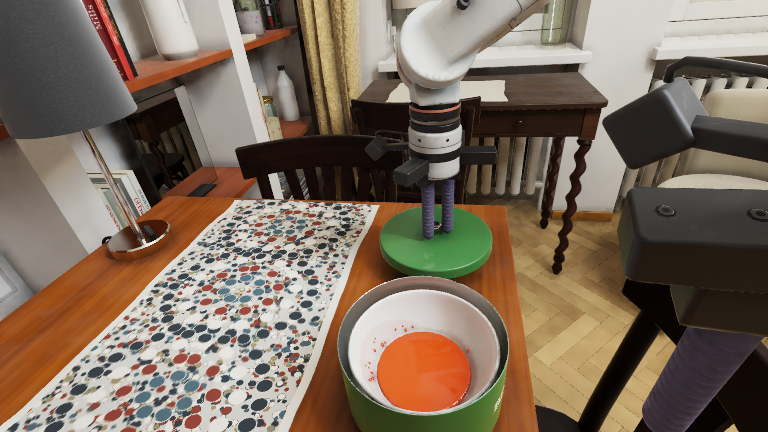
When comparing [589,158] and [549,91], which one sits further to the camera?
[589,158]

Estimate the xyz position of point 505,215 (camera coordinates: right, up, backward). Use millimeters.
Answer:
(221, 1, -680)

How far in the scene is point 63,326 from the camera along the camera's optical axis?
0.535 metres

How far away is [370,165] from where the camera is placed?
0.991 meters

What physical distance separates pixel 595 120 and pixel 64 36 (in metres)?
1.357

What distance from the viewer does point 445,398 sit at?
36.7 centimetres

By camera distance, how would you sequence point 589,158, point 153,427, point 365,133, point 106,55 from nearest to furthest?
1. point 153,427
2. point 106,55
3. point 365,133
4. point 589,158

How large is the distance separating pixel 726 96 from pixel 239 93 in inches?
66.31

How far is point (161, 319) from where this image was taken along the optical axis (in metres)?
0.529

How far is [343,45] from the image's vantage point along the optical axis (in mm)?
1491

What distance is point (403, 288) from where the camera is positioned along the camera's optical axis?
1.463 feet

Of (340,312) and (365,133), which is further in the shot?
(365,133)

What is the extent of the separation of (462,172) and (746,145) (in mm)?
1212

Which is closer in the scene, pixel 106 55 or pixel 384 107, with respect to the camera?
pixel 106 55

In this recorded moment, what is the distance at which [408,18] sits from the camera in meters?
0.400

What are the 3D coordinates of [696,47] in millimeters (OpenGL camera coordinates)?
(1195, 644, -1428)

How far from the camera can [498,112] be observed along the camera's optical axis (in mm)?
1291

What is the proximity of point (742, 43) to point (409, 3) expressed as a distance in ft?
4.224

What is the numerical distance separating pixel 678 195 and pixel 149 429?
0.497 metres

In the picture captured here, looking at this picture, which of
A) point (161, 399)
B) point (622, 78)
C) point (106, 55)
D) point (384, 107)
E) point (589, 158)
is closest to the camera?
point (161, 399)

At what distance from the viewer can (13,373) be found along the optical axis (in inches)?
18.59

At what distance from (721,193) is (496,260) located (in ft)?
1.603

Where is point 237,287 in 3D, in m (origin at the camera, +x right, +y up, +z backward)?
(-0.225, -0.110, -0.573)
